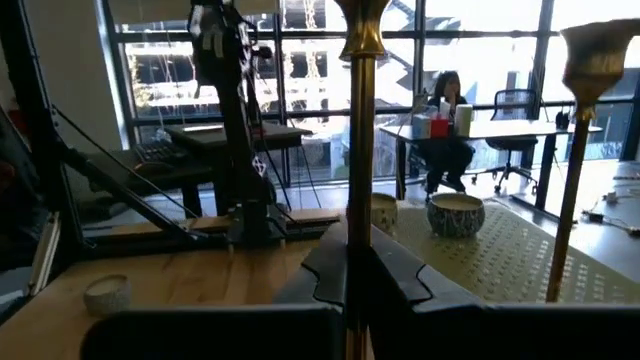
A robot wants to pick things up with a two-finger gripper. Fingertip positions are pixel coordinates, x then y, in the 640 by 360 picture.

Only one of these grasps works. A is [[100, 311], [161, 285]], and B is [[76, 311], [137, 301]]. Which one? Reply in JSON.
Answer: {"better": "B", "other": "finger_hits_object"}

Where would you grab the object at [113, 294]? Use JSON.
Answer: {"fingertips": [[77, 311], [138, 289]]}

